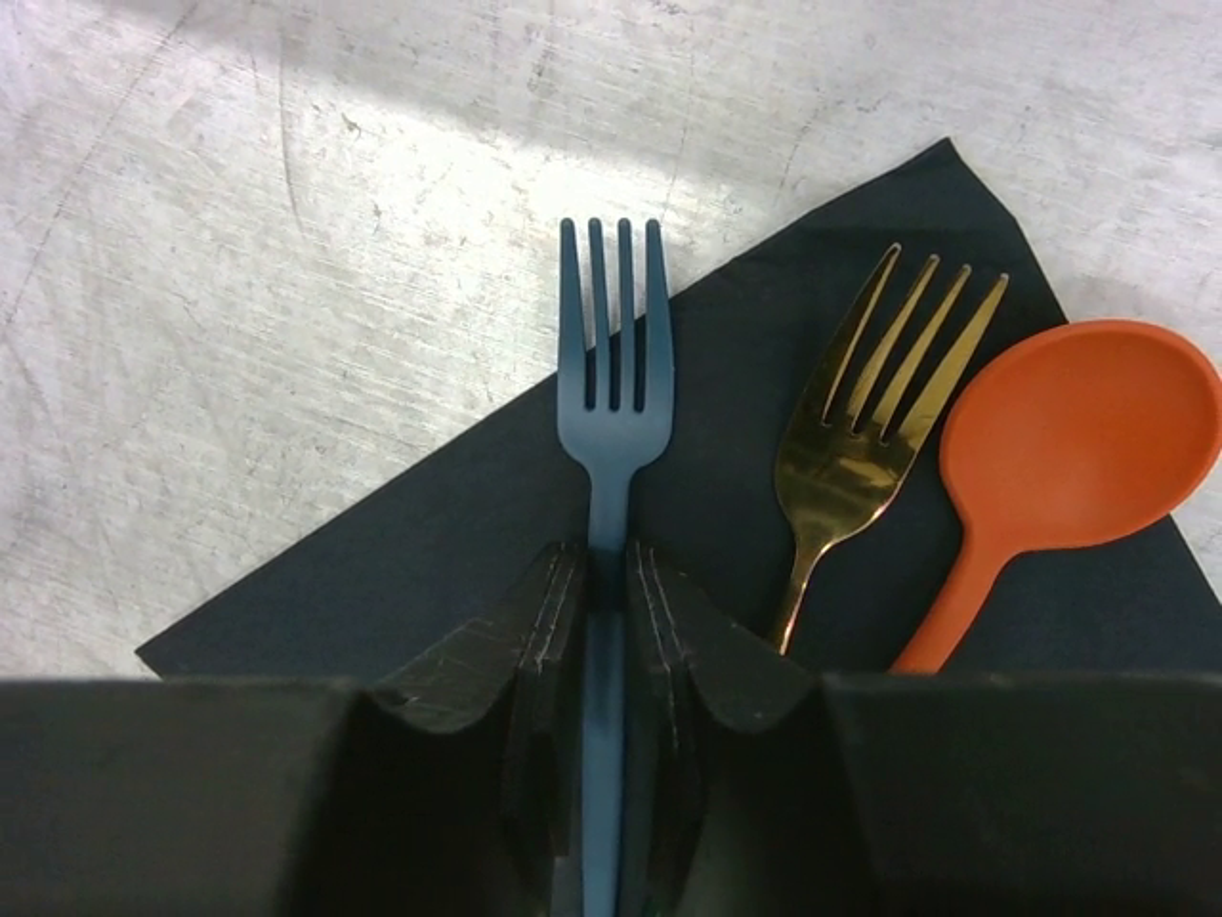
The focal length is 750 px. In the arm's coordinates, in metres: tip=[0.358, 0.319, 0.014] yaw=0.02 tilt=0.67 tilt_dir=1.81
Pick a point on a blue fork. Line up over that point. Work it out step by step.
Blue fork: pixel (613, 421)
Where the gripper would land: (592, 550)
Error right in the picture ≈ 0.004 m
Error up in the picture ≈ 0.026 m
Picture right, in the arm's axes = (cos(yaw), sin(yaw)) = (cos(0.02), sin(0.02)) = (1.000, 0.020)
Picture up, in the arm's axes = (-sin(yaw), cos(yaw)) = (-0.020, 1.000)
Move = error right × picture right + error up × picture up = 0.004 × (1.000, 0.020) + 0.026 × (-0.020, 1.000) = (0.003, 0.026) m
New position = tip + move = (0.358, 0.319) + (0.003, 0.026) = (0.361, 0.345) m
Length of the move = √(0.003² + 0.026²) = 0.026 m
Already lined up (within 0.02 m)? 0.026 ≥ 0.02, so no
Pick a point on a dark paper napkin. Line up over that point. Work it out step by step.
Dark paper napkin: pixel (426, 553)
Where the gripper would land: (592, 550)
Error right in the picture ≈ -0.037 m
Error up in the picture ≈ -0.005 m
Picture right, in the arm's axes = (cos(yaw), sin(yaw)) = (cos(0.02), sin(0.02)) = (1.000, 0.020)
Picture up, in the arm's axes = (-sin(yaw), cos(yaw)) = (-0.020, 1.000)
Move = error right × picture right + error up × picture up = -0.037 × (1.000, 0.020) + (-0.005) × (-0.020, 1.000) = (-0.037, -0.006) m
New position = tip + move = (0.358, 0.319) + (-0.037, -0.006) = (0.321, 0.313) m
Length of the move = √((-0.037)² + (-0.006)²) = 0.037 m
Already lined up (within 0.02 m)? 0.037 ≥ 0.02, so no
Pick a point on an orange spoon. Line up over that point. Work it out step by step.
Orange spoon: pixel (1083, 434)
Where the gripper would land: (592, 550)
Error right in the picture ≈ 0.086 m
Error up in the picture ≈ 0.027 m
Picture right, in the arm's axes = (cos(yaw), sin(yaw)) = (cos(0.02), sin(0.02)) = (1.000, 0.020)
Picture up, in the arm's axes = (-sin(yaw), cos(yaw)) = (-0.020, 1.000)
Move = error right × picture right + error up × picture up = 0.086 × (1.000, 0.020) + 0.027 × (-0.020, 1.000) = (0.085, 0.029) m
New position = tip + move = (0.358, 0.319) + (0.085, 0.029) = (0.443, 0.348) m
Length of the move = √(0.085² + 0.029²) = 0.090 m
Already lined up (within 0.02 m)? 0.090 ≥ 0.02, so no
